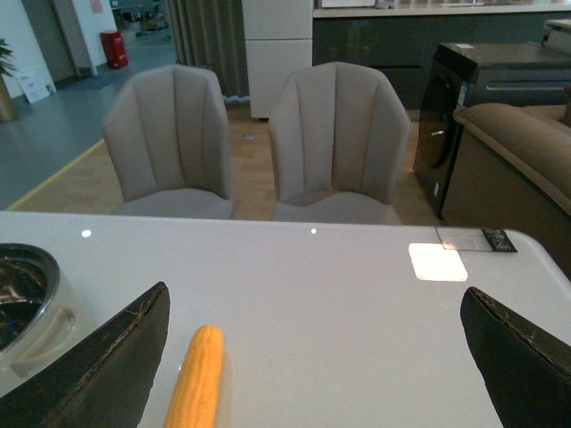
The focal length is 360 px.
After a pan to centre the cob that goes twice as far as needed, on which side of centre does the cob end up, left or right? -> right
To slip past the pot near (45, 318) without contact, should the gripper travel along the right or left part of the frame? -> right
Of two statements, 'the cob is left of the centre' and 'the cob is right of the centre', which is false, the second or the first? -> the second
